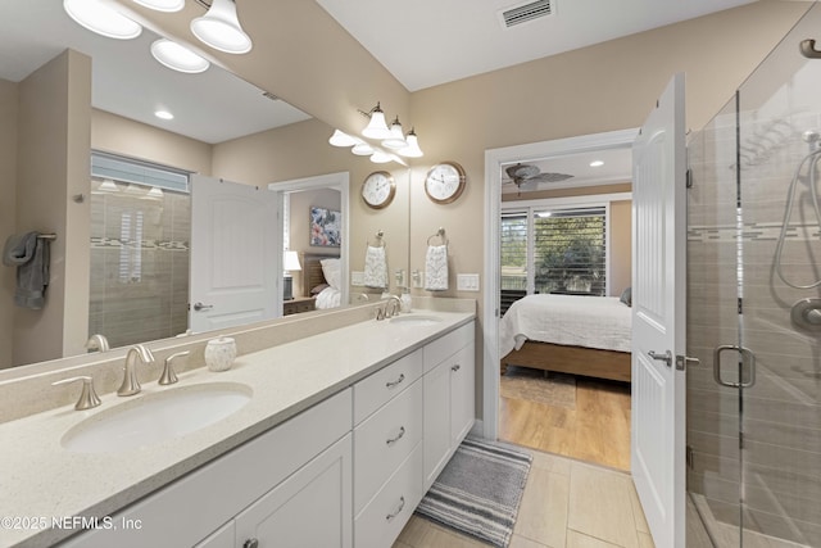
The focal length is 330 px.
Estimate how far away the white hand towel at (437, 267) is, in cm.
246.1
